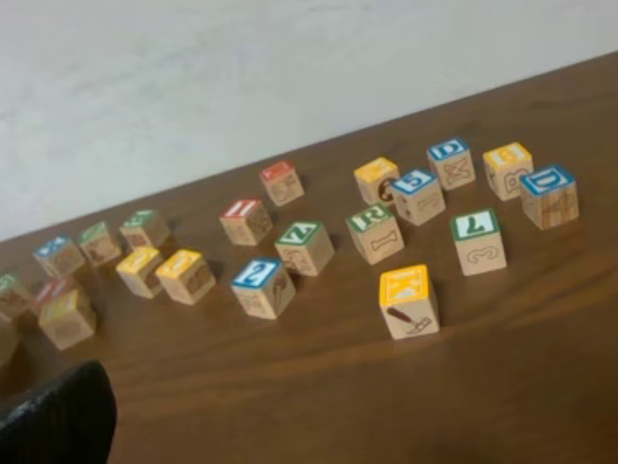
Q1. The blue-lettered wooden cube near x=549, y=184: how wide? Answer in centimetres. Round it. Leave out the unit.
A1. 4

